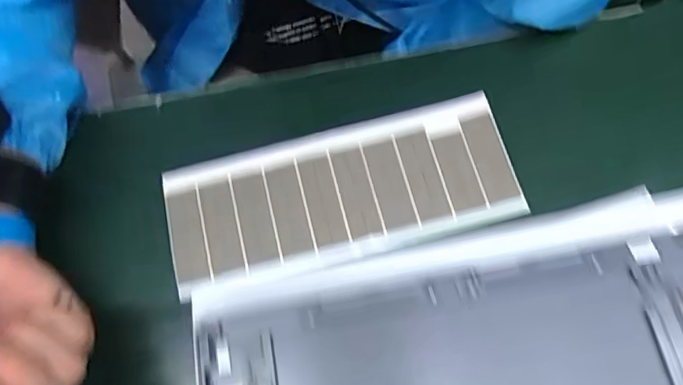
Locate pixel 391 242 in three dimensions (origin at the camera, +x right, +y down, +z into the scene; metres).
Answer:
(0.030, 0.030, 0.329)

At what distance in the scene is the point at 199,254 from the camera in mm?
333

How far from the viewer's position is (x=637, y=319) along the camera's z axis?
25.3 cm

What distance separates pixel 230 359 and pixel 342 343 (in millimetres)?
56

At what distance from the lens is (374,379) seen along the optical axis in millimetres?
254

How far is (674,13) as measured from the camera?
376 mm

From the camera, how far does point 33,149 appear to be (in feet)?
1.103

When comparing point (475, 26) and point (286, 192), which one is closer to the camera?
point (286, 192)

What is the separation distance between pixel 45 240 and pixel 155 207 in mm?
112

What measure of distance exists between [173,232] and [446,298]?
0.178m

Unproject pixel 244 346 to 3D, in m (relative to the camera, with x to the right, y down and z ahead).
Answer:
(-0.048, 0.076, 0.265)

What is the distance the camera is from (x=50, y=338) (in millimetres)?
266

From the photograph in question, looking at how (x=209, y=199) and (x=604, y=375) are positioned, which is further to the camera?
(x=209, y=199)

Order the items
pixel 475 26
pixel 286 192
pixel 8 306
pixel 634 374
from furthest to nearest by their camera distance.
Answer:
pixel 475 26
pixel 286 192
pixel 8 306
pixel 634 374

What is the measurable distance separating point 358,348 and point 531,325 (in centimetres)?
8.3

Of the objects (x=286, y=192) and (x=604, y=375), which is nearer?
(x=604, y=375)

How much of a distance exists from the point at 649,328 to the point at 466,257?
0.292 ft

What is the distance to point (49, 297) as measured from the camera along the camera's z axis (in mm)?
290

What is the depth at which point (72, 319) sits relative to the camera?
0.934 ft

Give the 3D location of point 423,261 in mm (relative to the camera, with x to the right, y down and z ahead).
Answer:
(41, 35, 271)

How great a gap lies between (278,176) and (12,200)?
15.4 cm

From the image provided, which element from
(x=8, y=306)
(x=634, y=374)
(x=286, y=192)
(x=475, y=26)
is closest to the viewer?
(x=634, y=374)

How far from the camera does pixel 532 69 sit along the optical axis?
425 mm
